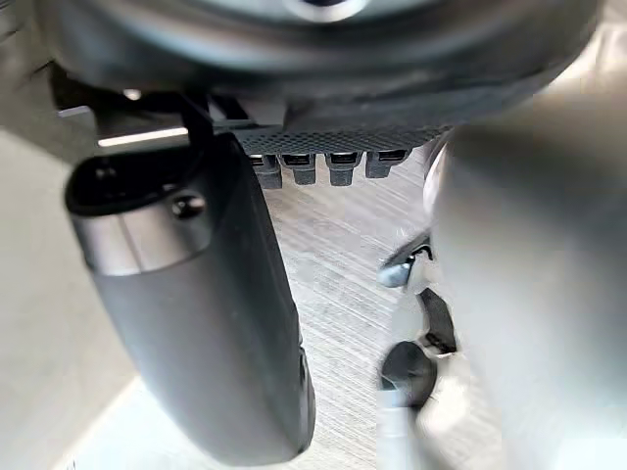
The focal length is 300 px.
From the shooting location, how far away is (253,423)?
7.2 centimetres

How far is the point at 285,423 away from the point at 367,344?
0.773 m

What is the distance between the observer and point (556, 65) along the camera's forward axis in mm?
51

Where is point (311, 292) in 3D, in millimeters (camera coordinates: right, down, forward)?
(-22, 139, 772)

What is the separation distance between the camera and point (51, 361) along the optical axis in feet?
1.290

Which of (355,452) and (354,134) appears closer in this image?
(354,134)

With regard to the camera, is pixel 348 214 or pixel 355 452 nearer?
pixel 348 214

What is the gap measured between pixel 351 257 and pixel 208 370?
0.666 m

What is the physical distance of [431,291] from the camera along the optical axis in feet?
1.514

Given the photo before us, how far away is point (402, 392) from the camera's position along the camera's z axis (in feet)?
1.214

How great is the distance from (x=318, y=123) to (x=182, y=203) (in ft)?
0.116

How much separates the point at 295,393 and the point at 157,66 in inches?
3.12

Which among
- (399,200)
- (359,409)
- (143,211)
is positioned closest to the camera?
(143,211)

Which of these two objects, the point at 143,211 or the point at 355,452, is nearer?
the point at 143,211

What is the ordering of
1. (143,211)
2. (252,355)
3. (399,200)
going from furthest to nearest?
(399,200), (252,355), (143,211)

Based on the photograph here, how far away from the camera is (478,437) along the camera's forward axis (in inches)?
32.49

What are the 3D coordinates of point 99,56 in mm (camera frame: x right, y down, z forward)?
(-33, -28, 44)

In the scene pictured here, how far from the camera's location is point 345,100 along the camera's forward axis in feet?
0.179

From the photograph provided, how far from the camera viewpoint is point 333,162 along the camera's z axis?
4.93 inches

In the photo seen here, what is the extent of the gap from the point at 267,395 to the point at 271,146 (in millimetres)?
65

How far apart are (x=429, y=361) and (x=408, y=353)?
0.031m

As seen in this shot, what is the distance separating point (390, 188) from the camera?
2.120ft

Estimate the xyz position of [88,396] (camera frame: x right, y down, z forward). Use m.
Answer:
(-0.306, 0.208, 0.387)
